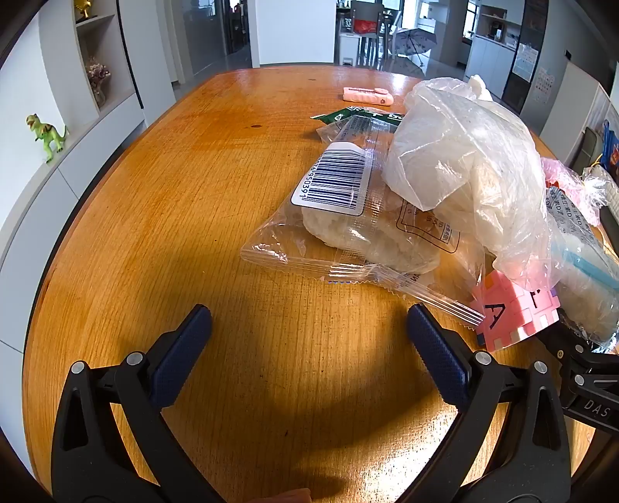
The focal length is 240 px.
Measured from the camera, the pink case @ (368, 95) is 0.256 metres away.
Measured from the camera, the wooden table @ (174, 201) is 0.156 metres away.
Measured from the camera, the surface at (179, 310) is 0.110 metres away.
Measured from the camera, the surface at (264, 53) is 1.750 metres away.
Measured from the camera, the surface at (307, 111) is 0.238 metres away.
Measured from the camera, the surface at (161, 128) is 0.236 metres away.
